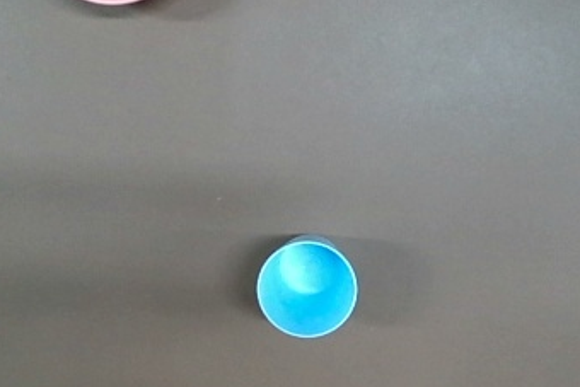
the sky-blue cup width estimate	8.5 cm
